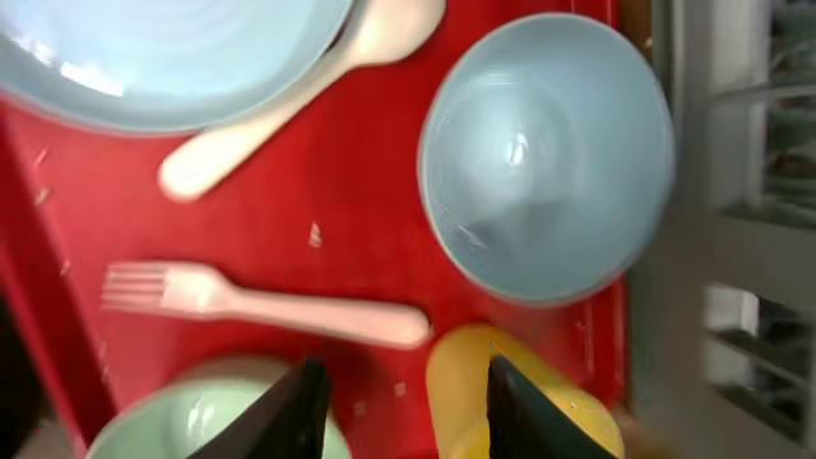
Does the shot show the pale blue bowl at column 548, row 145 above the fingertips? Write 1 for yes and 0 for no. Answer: 1
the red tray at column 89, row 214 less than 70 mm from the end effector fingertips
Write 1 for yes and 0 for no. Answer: 0
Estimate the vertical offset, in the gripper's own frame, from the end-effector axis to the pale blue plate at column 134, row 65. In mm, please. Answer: up: 58 mm
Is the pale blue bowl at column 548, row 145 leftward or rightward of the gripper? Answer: right
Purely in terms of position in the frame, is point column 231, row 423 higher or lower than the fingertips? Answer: lower
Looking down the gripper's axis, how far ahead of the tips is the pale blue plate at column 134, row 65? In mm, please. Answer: 122 mm
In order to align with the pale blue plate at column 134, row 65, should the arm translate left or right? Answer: left
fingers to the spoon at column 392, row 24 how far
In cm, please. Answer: 15.7 cm
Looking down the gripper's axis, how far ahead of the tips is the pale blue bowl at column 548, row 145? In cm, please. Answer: 14.7 cm
